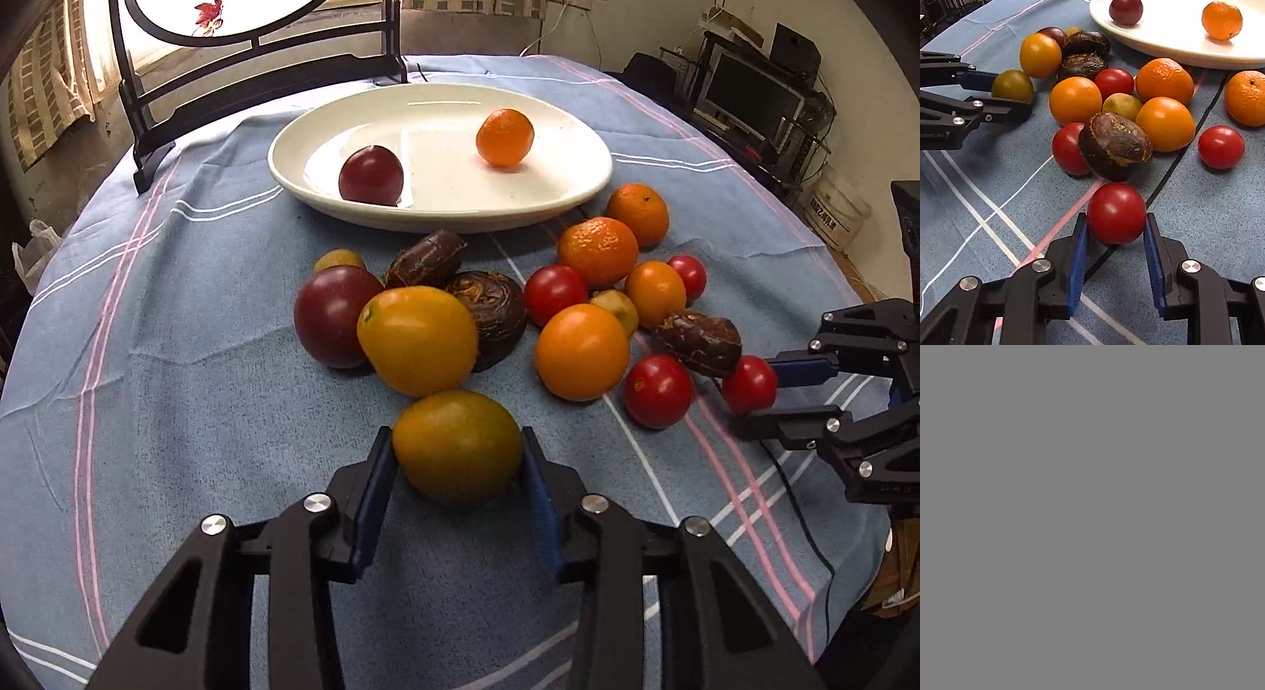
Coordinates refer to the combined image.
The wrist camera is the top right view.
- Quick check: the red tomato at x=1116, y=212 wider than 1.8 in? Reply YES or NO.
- NO
